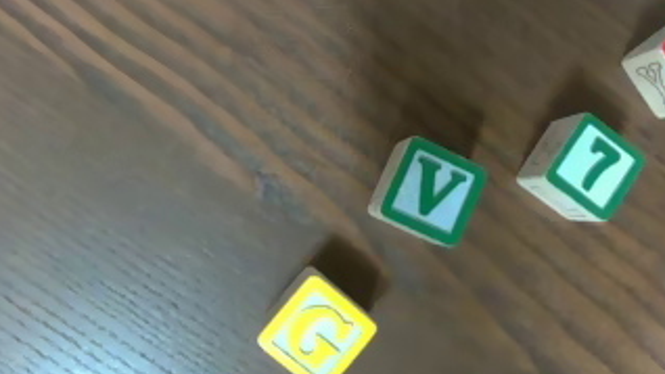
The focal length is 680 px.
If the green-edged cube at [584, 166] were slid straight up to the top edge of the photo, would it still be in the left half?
no

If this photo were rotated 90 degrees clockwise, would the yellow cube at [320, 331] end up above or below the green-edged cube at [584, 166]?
above

